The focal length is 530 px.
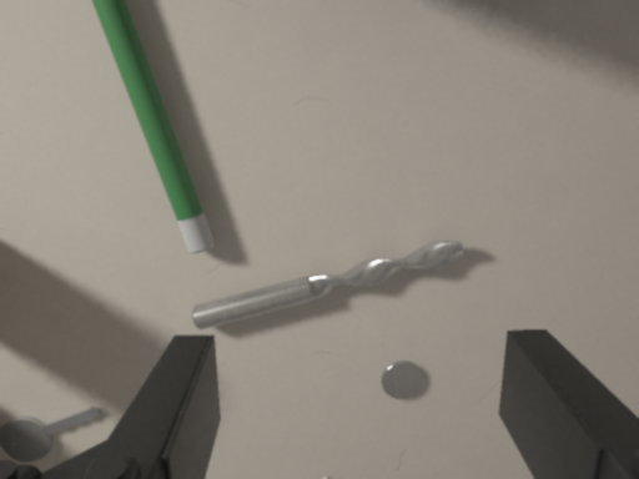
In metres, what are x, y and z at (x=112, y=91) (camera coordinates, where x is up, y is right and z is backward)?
(0.056, -0.078, -0.200)

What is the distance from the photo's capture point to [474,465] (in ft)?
0.846

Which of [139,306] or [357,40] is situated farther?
[139,306]

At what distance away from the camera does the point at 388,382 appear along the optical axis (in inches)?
9.44

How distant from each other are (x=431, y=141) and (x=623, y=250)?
9.6 centimetres

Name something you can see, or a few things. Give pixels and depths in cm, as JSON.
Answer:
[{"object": "pen", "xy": [154, 121], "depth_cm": 19.3}, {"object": "coin", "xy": [402, 379], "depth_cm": 23.9}, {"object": "key", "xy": [38, 434], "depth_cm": 24.5}]

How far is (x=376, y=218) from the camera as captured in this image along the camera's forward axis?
217 millimetres

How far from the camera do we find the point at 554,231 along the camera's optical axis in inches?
8.65

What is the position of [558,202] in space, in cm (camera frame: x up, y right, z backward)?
(1.5, 9.7, -21.6)

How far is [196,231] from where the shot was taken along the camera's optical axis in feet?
0.678

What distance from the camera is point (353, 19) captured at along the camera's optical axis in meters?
0.193

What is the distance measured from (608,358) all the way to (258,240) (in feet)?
0.543

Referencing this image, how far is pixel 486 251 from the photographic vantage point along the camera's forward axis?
0.729 feet

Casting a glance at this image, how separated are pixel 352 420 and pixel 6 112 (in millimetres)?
195

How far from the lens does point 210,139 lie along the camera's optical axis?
0.206 m

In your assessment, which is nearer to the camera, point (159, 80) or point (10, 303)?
point (159, 80)

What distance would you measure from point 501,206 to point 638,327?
0.286 ft

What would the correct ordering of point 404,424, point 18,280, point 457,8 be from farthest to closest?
point 404,424 > point 18,280 > point 457,8
